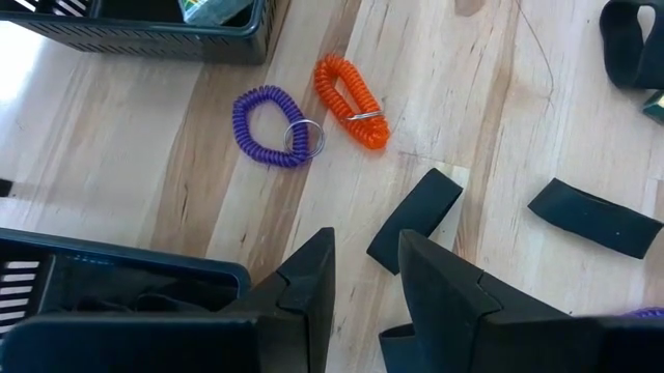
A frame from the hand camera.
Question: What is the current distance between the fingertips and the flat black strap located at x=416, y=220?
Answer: 0.073 m.

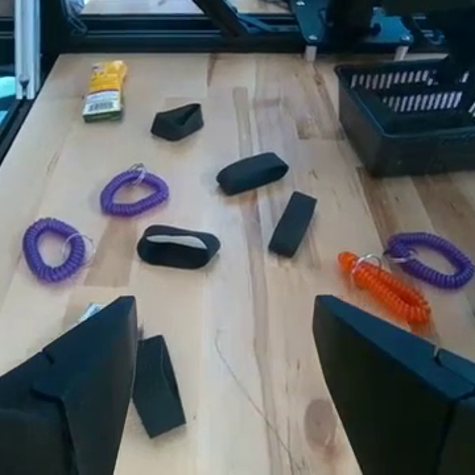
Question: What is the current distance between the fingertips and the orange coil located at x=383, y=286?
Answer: 0.201 m.

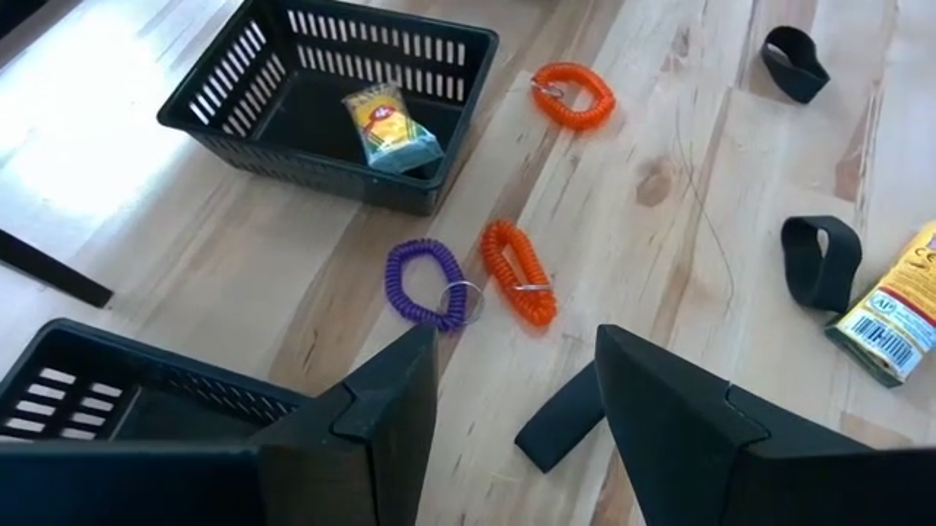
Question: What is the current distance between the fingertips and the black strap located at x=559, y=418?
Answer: 0.121 m.

